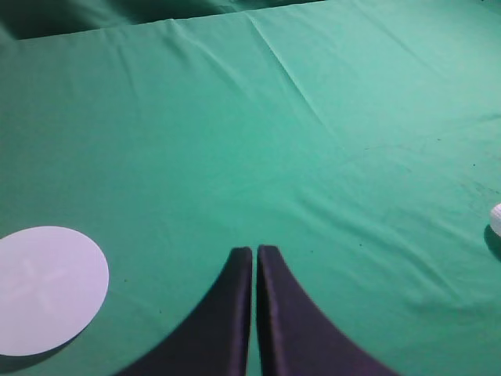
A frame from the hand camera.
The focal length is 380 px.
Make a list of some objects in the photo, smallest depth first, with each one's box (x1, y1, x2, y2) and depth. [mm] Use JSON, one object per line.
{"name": "white object", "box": [0, 226, 109, 356], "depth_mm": 350}
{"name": "white object", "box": [490, 204, 501, 237], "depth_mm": 423}

